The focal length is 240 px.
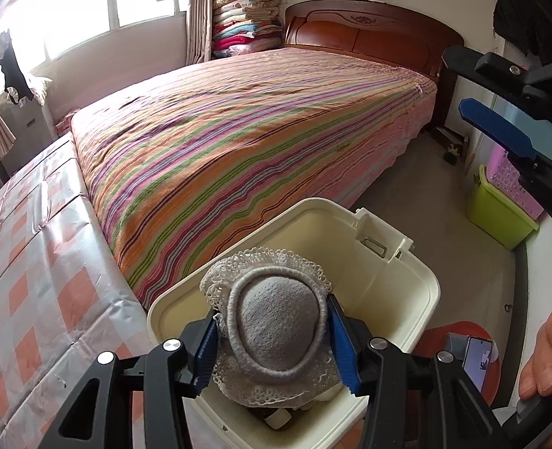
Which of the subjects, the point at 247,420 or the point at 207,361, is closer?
the point at 207,361

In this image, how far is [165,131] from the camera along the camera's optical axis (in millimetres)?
388

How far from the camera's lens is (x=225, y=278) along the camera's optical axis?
106mm

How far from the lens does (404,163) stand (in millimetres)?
1172

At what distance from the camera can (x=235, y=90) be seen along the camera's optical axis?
56.3 cm

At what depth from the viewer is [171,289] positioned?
0.548 feet

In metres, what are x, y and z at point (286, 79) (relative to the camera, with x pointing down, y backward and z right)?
(-0.482, -0.669, 0.034)

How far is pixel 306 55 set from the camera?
1337 millimetres

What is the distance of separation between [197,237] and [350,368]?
0.915ft

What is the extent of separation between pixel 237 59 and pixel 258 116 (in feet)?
4.017

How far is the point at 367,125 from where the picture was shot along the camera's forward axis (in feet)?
1.925

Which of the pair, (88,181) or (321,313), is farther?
(88,181)

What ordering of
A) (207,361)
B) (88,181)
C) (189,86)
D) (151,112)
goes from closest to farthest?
(207,361) < (88,181) < (151,112) < (189,86)

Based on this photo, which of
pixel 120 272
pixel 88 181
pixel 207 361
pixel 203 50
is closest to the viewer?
pixel 207 361

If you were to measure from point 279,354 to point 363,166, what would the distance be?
0.687 meters

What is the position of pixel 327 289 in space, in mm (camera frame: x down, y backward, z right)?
(32, -111, 26)

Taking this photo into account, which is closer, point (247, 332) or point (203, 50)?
point (247, 332)

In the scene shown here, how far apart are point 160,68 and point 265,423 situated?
297.2cm

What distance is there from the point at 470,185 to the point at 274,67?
1.164 m

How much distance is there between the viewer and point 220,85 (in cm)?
62.9

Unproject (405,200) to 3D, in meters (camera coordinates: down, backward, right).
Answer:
(-0.119, -0.957, 0.596)

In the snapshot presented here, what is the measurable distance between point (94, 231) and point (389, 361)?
1.061 ft

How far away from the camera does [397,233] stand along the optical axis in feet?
0.681
